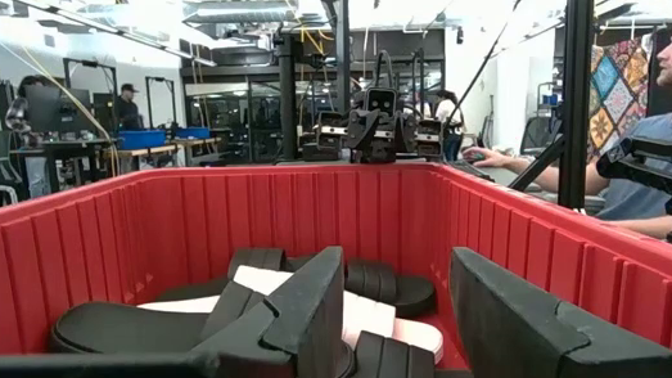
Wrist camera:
### Checking: how far is the spot at pixel (257, 13) from my camera right now? (in centimetres) A rough figure will do. Don't use digits.
five hundred twenty-seven centimetres

### Checking: how far is the spot at pixel (622, 76) from my camera right now? (in centimetres) A rough figure will do. Don't use digits.
three hundred thirty-four centimetres

### Checking: how far is the spot at pixel (19, 243) from my camera right now? (in centimetres) A rough figure will do. Don't use digits.
thirty-four centimetres

